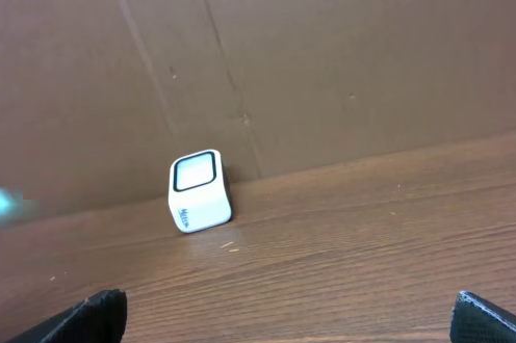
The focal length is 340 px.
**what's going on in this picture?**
a small white boxy device sits on a brown wood-grain surface near a plain brown panel, with dark gripper tips at the bottom corners.

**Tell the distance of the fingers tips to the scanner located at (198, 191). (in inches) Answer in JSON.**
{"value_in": 17.5}

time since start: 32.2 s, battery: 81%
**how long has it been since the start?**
32.2 s

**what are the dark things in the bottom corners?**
they look like the tips of the gripper's fingers.

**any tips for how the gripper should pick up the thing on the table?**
close the fingers gently around its opposite sides and lift it straight up.

